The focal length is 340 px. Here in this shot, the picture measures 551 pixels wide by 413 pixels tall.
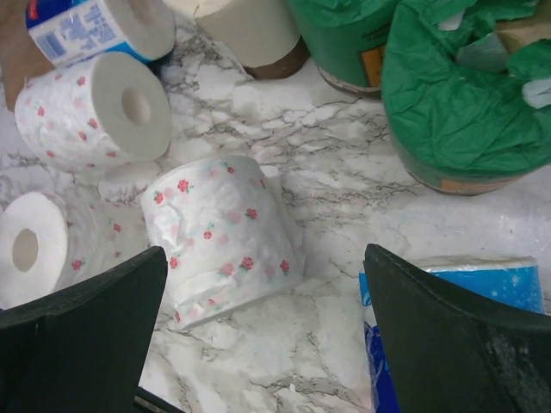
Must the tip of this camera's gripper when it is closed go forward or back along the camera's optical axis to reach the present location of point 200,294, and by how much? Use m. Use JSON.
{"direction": "forward", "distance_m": 0.087}

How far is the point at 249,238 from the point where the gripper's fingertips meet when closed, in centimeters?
10.2

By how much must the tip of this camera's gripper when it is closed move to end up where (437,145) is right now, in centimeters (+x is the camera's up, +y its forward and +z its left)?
(5.2, 2.7, -9.0)

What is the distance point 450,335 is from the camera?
0.242 ft

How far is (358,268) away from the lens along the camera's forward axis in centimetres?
30.0

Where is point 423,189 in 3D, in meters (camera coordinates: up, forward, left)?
(0.016, 0.284, -0.123)

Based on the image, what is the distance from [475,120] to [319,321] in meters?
0.21

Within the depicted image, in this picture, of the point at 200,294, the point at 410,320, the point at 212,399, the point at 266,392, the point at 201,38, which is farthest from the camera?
the point at 201,38

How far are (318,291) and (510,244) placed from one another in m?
0.16

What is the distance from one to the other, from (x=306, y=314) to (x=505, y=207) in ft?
0.62

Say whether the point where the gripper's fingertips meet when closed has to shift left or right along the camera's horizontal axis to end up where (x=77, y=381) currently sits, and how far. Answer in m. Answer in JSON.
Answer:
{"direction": "left", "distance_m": 0.043}

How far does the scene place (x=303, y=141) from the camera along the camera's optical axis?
0.33 meters

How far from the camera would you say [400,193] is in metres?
0.29

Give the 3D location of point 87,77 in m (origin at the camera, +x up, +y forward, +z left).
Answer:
(0.120, 0.307, 0.175)

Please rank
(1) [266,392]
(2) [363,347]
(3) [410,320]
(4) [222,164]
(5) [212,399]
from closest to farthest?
(3) [410,320], (4) [222,164], (2) [363,347], (1) [266,392], (5) [212,399]

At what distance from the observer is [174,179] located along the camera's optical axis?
260mm

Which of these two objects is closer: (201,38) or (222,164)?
(222,164)

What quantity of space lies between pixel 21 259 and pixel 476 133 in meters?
0.38

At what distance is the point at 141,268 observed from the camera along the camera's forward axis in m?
0.12

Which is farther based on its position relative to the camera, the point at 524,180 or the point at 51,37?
the point at 51,37

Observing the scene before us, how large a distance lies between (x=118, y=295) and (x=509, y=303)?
183 millimetres

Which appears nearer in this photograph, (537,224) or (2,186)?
(537,224)

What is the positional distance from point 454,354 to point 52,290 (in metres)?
0.32

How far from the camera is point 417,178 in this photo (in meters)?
0.27

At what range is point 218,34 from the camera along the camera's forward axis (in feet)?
0.90

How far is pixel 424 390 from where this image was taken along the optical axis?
0.288ft

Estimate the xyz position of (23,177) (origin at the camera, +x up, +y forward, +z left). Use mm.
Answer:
(47, 509, 387)
